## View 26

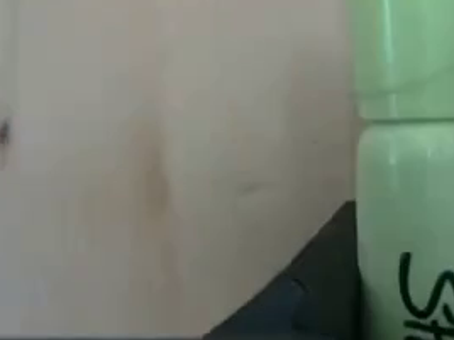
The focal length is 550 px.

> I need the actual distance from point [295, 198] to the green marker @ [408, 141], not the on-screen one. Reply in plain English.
From point [295, 198] to the green marker @ [408, 141] it is 45 mm.
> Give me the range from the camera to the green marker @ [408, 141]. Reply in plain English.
In camera coordinates, the green marker @ [408, 141] has a depth of 71 mm.
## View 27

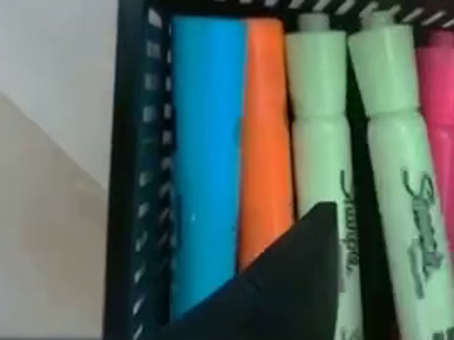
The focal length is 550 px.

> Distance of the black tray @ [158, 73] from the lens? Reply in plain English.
From the viewpoint of this photo, the black tray @ [158, 73] is 125 mm away.
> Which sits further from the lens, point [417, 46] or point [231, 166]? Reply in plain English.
Between point [231, 166] and point [417, 46], the one lying at greater depth is point [417, 46].
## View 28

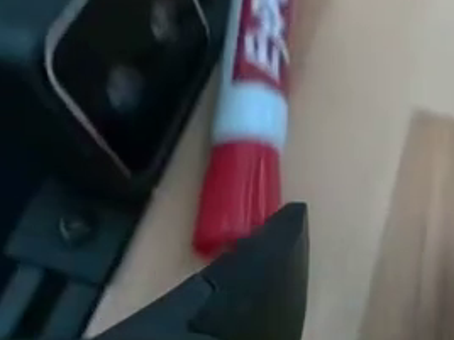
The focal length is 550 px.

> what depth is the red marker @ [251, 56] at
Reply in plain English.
The estimated depth of the red marker @ [251, 56] from the camera is 130 mm.
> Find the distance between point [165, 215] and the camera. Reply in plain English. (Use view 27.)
The depth of point [165, 215] is 138 mm.
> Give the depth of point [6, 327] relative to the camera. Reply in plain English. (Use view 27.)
The range from the camera to point [6, 327] is 171 mm.
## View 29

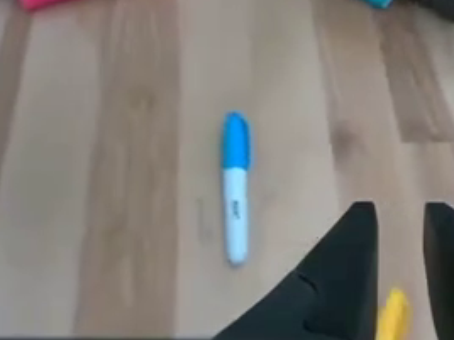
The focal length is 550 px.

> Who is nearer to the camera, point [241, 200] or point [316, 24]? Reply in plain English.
Of point [241, 200] and point [316, 24], the one in front from the camera's view is point [241, 200].
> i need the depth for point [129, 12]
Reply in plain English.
Relative to the camera, point [129, 12] sits at a depth of 373 mm.
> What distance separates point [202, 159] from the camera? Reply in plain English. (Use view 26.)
The range from the camera to point [202, 159] is 118 mm.
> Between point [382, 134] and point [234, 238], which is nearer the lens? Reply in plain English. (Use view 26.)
For point [234, 238] versus point [382, 134], closer to the camera is point [382, 134].
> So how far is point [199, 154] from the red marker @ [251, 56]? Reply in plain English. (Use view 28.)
Going straight from point [199, 154] to the red marker @ [251, 56] covers 26 mm.
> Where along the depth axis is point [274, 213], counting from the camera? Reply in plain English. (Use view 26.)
The distance between the camera and point [274, 213] comes out to 115 mm.
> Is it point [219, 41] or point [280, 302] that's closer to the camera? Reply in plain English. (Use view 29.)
Between point [280, 302] and point [219, 41], the nearer to the camera turns out to be point [280, 302].
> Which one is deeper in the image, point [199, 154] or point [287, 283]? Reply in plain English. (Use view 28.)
Of point [287, 283] and point [199, 154], the one farther from the camera is point [199, 154].
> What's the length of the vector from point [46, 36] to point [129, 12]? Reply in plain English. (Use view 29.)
A string stretched from point [46, 36] to point [129, 12] would measure 51 mm.
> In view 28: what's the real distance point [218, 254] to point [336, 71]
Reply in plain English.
Point [336, 71] lies at a distance from point [218, 254] of about 56 mm.
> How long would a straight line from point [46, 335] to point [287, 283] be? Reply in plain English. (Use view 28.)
The Euclidean distance from point [46, 335] to point [287, 283] measures 59 mm.
